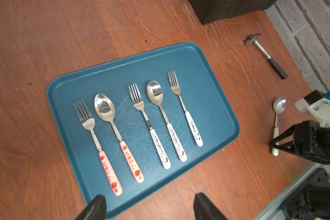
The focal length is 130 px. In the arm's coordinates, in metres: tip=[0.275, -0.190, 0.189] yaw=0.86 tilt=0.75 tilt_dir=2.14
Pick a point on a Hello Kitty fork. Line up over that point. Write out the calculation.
Hello Kitty fork: at (149, 128)
Going straight down, the gripper lands at: (128, 171)
Error right in the picture: about 0.041 m
Error up in the picture: about 0.081 m
Picture right, in the arm's axes = (cos(yaw), sin(yaw)) = (cos(0.86), sin(0.86)) = (0.652, 0.758)
Picture up, in the arm's axes = (-sin(yaw), cos(yaw)) = (-0.758, 0.652)
Move = error right * picture right + error up * picture up = 0.041 * (0.652, 0.758) + 0.081 * (-0.758, 0.652) = (-0.035, 0.084) m
Goal = tip + move = (0.275, -0.190) + (-0.035, 0.084) = (0.240, -0.106) m
Length of the move = sqrt((-0.035)^2 + 0.084^2) = 0.091 m
Lined up before moving (within 0.02 m)? 0.091 >= 0.02, so no
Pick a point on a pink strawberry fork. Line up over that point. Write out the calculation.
Pink strawberry fork: at (109, 171)
Going straight down, the gripper lands at: (128, 171)
Error right in the picture: about -0.036 m
Error up in the picture: about 0.001 m
Picture right, in the arm's axes = (cos(yaw), sin(yaw)) = (cos(0.86), sin(0.86)) = (0.652, 0.758)
Picture up, in the arm's axes = (-sin(yaw), cos(yaw)) = (-0.758, 0.652)
Move = error right * picture right + error up * picture up = -0.036 * (0.652, 0.758) + 0.001 * (-0.758, 0.652) = (-0.024, -0.027) m
Goal = tip + move = (0.275, -0.190) + (-0.024, -0.027) = (0.251, -0.217) m
Length of the move = sqrt((-0.024)^2 + (-0.027)^2) = 0.036 m
Lined up before moving (within 0.02 m)? 0.036 >= 0.02, so no
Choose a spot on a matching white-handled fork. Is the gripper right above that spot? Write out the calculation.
Matching white-handled fork: at (184, 108)
Going straight down, the gripper lands at: (128, 171)
Error right in the picture: about 0.128 m
Error up in the picture: about 0.129 m
Picture right, in the arm's axes = (cos(yaw), sin(yaw)) = (cos(0.86), sin(0.86)) = (0.652, 0.758)
Picture up, in the arm's axes = (-sin(yaw), cos(yaw)) = (-0.758, 0.652)
Move = error right * picture right + error up * picture up = 0.128 * (0.652, 0.758) + 0.129 * (-0.758, 0.652) = (-0.014, 0.181) m
Goal = tip + move = (0.275, -0.190) + (-0.014, 0.181) = (0.261, -0.009) m
Length of the move = sqrt((-0.014)^2 + 0.181^2) = 0.182 m
Lined up (within 0.02 m)? 0.182 >= 0.02, so no
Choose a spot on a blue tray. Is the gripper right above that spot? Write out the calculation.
Blue tray: at (211, 103)
Going straight down, the gripper lands at: (128, 171)
Error right in the picture: about 0.206 m
Error up in the picture: about 0.151 m
Picture right, in the arm's axes = (cos(yaw), sin(yaw)) = (cos(0.86), sin(0.86)) = (0.652, 0.758)
Picture up, in the arm's axes = (-sin(yaw), cos(yaw)) = (-0.758, 0.652)
Move = error right * picture right + error up * picture up = 0.206 * (0.652, 0.758) + 0.151 * (-0.758, 0.652) = (0.020, 0.255) m
Goal = tip + move = (0.275, -0.190) + (0.020, 0.255) = (0.295, 0.065) m
Length of the move = sqrt(0.020^2 + 0.255^2) = 0.256 m
Lined up (within 0.02 m)? 0.256 >= 0.02, so no
